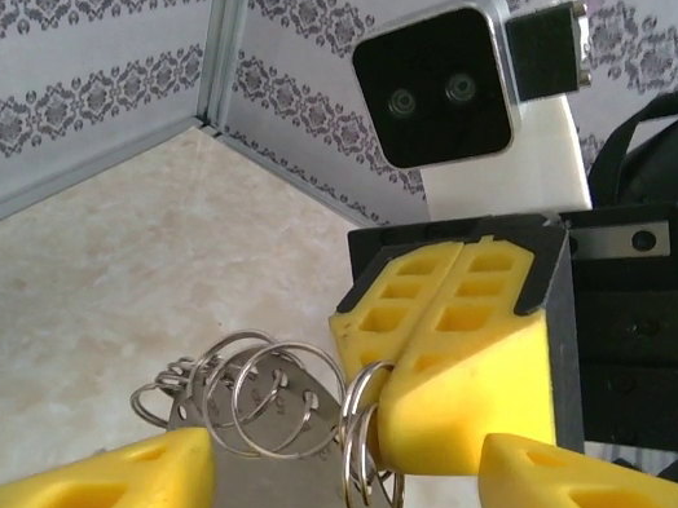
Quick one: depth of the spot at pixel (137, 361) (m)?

About 0.484 meters.

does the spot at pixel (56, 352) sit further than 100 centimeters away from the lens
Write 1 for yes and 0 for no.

0

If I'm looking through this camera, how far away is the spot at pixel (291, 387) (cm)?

About 10.4 centimeters.

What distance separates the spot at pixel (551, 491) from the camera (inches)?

About 2.7 inches.

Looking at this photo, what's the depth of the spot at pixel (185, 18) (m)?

About 0.711 meters.

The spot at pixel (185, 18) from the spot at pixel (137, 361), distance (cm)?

About 48.5 centimeters.

